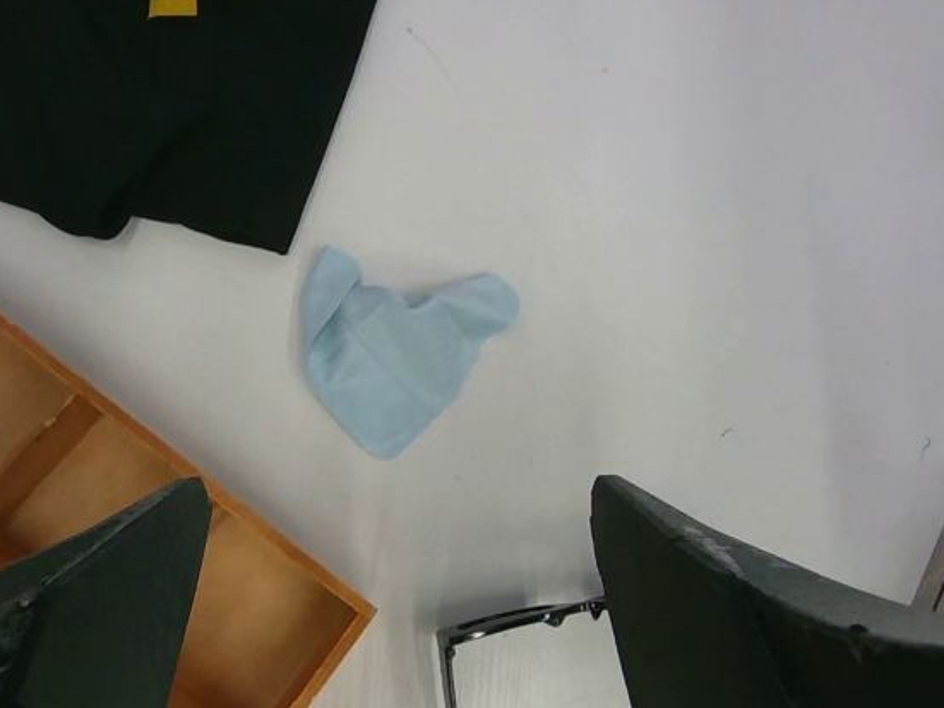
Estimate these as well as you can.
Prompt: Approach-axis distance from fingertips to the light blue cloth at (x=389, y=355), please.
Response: Roughly 6.8 in.

